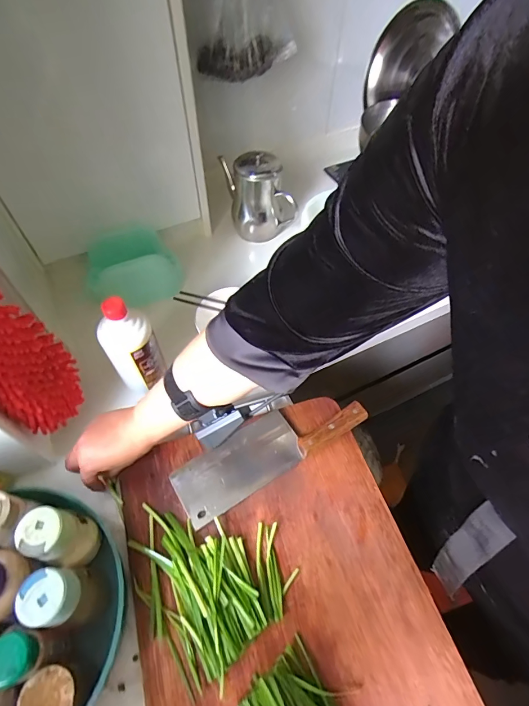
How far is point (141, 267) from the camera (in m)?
0.724
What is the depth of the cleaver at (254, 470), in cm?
55.9
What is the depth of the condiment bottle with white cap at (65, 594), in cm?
40.6
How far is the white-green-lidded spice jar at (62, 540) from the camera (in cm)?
43.9
